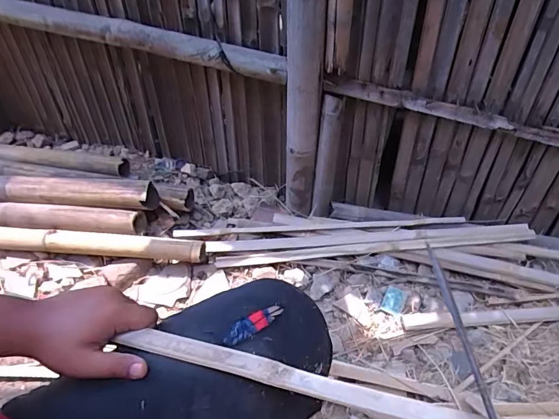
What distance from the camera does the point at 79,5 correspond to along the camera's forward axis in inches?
38.44

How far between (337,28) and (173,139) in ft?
2.05

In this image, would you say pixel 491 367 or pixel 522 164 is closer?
pixel 491 367

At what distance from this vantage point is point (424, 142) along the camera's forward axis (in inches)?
36.55

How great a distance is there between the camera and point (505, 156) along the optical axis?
91.6cm

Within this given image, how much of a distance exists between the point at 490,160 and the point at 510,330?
1.318 ft

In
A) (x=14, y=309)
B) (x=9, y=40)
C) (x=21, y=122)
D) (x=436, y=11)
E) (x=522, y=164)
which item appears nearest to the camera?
(x=14, y=309)

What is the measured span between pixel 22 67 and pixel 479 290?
1340 mm

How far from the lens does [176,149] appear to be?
1.25 metres

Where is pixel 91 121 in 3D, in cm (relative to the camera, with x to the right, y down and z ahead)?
(-56.1, -26.5, 123.7)

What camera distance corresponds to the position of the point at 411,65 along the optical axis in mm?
845

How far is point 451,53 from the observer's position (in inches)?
31.81

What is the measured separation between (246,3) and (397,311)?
82.3 cm

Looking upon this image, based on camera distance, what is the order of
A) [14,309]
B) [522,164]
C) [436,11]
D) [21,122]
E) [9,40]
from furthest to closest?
1. [21,122]
2. [9,40]
3. [522,164]
4. [436,11]
5. [14,309]

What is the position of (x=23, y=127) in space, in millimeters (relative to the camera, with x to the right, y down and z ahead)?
(-801, -259, 1318)

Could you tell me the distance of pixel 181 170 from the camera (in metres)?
1.13

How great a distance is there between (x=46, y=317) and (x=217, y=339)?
164 mm

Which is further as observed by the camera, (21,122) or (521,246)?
(21,122)

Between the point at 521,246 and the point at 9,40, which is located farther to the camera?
the point at 9,40

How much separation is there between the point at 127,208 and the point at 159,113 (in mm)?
337

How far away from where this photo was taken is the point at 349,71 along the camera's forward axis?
864 millimetres

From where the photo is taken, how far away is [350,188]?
1.04 meters

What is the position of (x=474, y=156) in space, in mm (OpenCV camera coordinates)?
(478, -130, 932)
